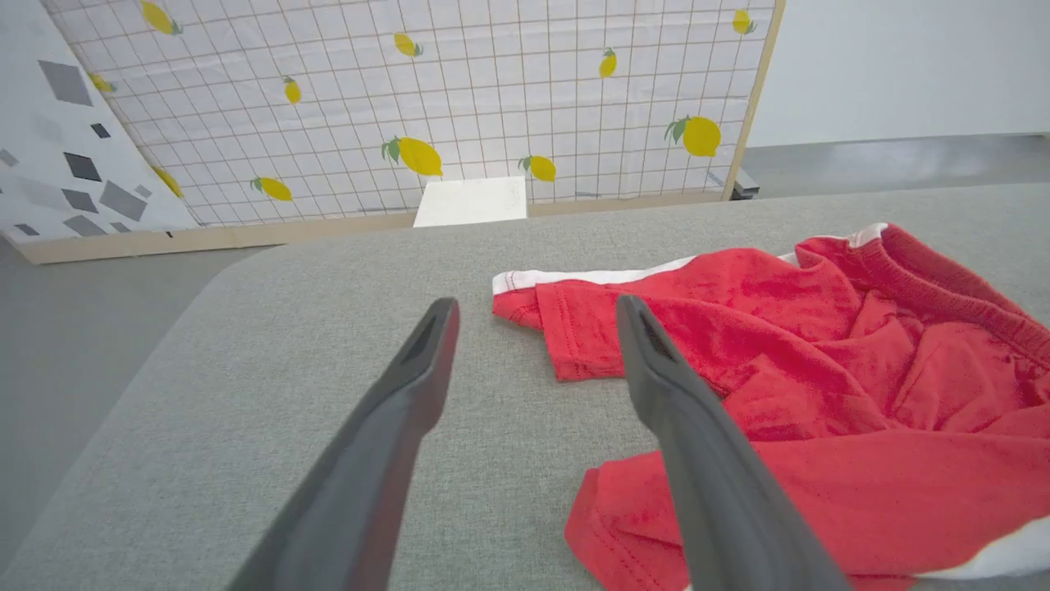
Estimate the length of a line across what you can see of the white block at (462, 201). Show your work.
Actual span ≈ 21.9 cm
Edges: (420, 204), (526, 198)
Span in pixels = √((526 - 420)² + (204 - 198)²) = 106 px
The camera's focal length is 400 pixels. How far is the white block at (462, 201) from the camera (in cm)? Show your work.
Depth = focal length · actual span / span in pixels = 400 · 21.9 / 106 = 82.6 cm
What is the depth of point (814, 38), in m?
0.872
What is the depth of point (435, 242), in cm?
37.8
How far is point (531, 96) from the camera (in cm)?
76.6
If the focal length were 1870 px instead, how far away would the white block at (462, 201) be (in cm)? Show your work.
Depth = focal length · actual span / span in pixels = 1870 · 21.9 / 106 = 386.3 cm
